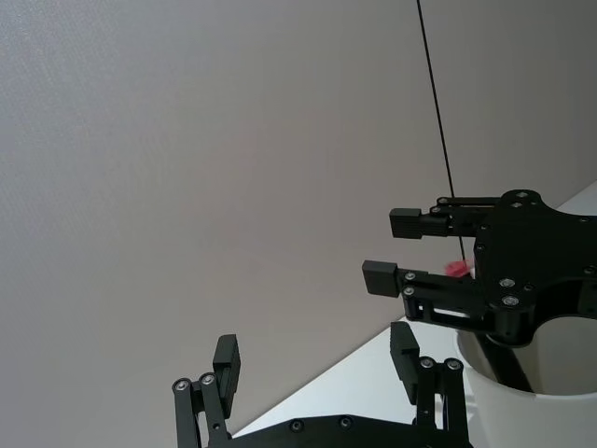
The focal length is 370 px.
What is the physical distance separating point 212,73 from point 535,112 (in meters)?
0.475

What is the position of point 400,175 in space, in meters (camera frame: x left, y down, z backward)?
(-0.114, -0.049, -0.417)

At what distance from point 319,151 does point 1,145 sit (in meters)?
0.249

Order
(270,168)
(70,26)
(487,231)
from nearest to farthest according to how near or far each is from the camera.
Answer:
(487,231), (70,26), (270,168)

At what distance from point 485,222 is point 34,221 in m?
0.289

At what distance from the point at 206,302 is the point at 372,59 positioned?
0.291 meters

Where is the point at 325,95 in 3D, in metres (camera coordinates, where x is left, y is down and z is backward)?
(-0.025, -0.119, -0.357)

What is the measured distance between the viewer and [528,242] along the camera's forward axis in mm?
165

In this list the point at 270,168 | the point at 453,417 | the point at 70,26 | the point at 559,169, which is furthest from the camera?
the point at 559,169

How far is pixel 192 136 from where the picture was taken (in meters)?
0.301

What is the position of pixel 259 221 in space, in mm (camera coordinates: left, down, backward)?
(37, 3, -340)

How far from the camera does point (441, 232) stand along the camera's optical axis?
0.220 m

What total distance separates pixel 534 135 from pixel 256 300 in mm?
471

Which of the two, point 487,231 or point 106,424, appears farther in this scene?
point 106,424

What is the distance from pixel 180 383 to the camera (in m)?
0.153

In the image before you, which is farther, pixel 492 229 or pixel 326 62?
pixel 326 62

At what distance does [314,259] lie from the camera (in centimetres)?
37.5

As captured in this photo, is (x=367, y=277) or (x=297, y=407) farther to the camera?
(x=297, y=407)

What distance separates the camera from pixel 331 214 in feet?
1.240

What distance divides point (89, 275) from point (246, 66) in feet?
0.695

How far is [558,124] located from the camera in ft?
1.849

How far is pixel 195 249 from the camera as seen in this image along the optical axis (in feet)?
1.030

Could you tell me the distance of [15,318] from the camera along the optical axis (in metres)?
0.257
